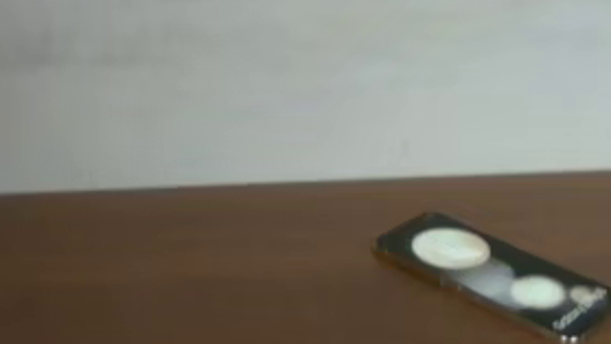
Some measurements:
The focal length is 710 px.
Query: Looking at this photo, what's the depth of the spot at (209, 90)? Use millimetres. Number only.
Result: 599
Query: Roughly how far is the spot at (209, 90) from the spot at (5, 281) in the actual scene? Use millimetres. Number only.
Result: 219
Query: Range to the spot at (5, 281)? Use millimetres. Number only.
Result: 499
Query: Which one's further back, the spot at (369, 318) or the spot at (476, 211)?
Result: spot at (476, 211)
